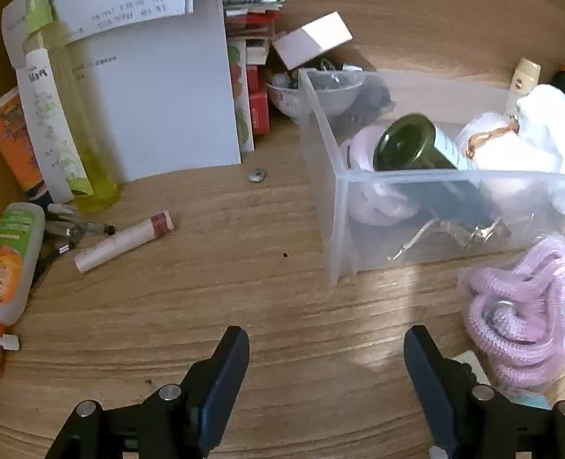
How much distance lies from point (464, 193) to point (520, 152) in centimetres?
9.6

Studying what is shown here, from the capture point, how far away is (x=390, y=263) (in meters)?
0.175

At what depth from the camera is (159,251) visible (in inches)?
8.17

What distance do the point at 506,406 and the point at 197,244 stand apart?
196 millimetres

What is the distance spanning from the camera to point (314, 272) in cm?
18.5

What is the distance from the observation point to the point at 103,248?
0.198 metres

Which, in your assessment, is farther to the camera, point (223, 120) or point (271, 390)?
point (223, 120)

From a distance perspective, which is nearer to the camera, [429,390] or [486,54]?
[429,390]

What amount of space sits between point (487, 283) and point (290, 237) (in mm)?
126

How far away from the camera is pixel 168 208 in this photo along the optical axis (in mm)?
240

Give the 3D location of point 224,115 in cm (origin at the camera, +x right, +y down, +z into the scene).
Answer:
(-5.0, -9.5, 24.3)

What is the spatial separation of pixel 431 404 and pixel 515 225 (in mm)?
149

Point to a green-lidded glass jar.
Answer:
[420,150]

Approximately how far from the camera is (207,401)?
2.78 inches

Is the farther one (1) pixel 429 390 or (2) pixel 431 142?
(2) pixel 431 142

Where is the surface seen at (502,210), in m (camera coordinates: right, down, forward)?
(0.127, -0.013, 0.147)

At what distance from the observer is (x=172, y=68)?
0.681 feet

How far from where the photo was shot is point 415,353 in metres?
0.094
